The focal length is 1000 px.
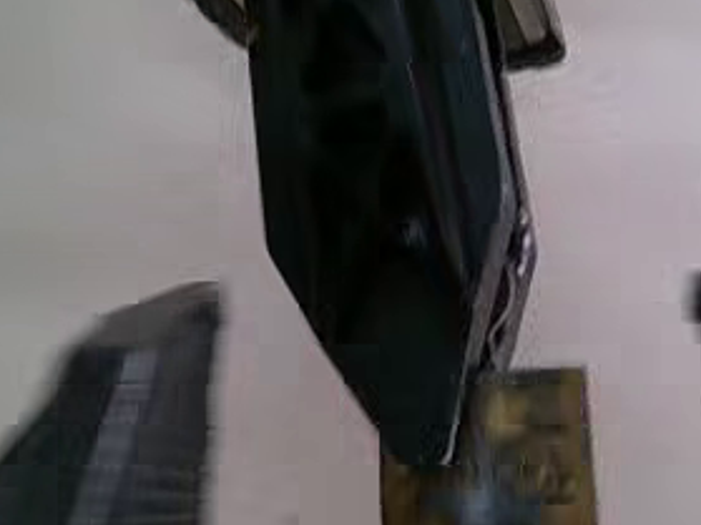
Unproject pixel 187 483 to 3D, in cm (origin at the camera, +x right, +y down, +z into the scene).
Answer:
(-1.4, 2.0, 8.8)

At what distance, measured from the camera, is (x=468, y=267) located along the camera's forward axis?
0.106 meters

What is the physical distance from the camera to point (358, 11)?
0.360ft

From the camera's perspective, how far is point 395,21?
10.8 cm

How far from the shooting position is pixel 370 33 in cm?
10.9

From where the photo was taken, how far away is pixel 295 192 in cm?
11.1

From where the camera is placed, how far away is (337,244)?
10.9 cm

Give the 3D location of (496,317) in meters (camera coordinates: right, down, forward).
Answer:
(0.017, 0.007, 0.118)

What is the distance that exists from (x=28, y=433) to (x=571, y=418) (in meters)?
0.064

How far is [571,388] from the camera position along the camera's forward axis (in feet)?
0.370

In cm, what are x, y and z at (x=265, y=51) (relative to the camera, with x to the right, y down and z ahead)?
(-1.0, -2.4, 11.4)

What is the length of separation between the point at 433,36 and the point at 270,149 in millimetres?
22

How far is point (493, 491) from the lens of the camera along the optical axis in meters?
0.112

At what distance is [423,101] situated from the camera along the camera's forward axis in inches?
4.24
